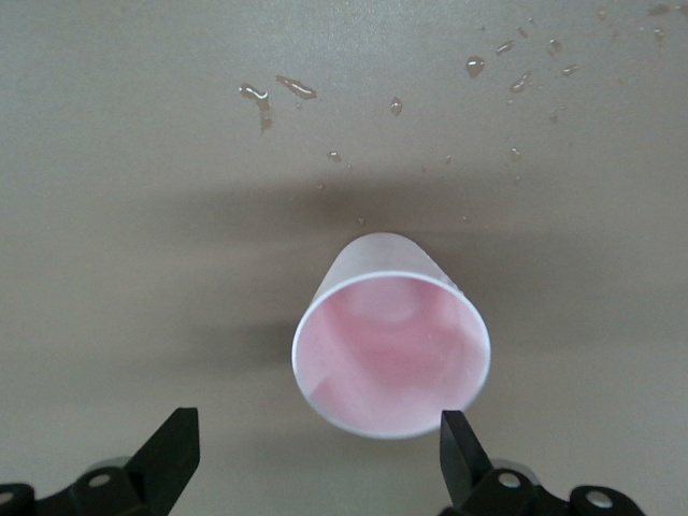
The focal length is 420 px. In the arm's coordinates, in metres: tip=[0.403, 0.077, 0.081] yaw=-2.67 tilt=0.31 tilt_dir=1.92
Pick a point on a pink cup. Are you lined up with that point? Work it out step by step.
Pink cup: at (376, 382)
Going straight down, the gripper lands at: (321, 416)
Gap right in the picture ~ 0.022 m
Gap up in the picture ~ -0.005 m, after correcting for the viewing angle (in raw pixels, the point is above the landing spot)
Picture right, in the arm's axes = (cos(yaw), sin(yaw)) = (cos(-2.67), sin(-2.67)) = (-0.891, -0.454)
Picture up, in the arm's axes = (-sin(yaw), cos(yaw)) = (0.454, -0.891)
Move = gap right * picture right + gap up * picture up = 0.022 * (-0.891, -0.454) + (-0.005) * (0.454, -0.891) = (-0.022, -0.006) m
Target = tip + move = (0.403, 0.077) + (-0.022, -0.006) = (0.381, 0.071) m
Length of the move = sqrt((-0.022)**2 + (-0.006)**2) = 0.023 m
Lined up (within 0.02 m)? 0.023 >= 0.02, so no
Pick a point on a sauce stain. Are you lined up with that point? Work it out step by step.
Sauce stain: at (295, 86)
Going straight down, the gripper lands at: (321, 416)
Gap right in the picture ~ -0.016 m
Gap up in the picture ~ 0.123 m
Picture right, in the arm's axes = (cos(yaw), sin(yaw)) = (cos(-2.67), sin(-2.67)) = (-0.891, -0.454)
Picture up, in the arm's axes = (-sin(yaw), cos(yaw)) = (0.454, -0.891)
Move = gap right * picture right + gap up * picture up = -0.016 * (-0.891, -0.454) + 0.123 * (0.454, -0.891) = (0.070, -0.102) m
Target = tip + move = (0.403, 0.077) + (0.070, -0.102) = (0.473, -0.025) m
Length of the move = sqrt(0.070**2 + (-0.102)**2) = 0.124 m
Lined up (within 0.02 m)? 0.124 >= 0.02, so no
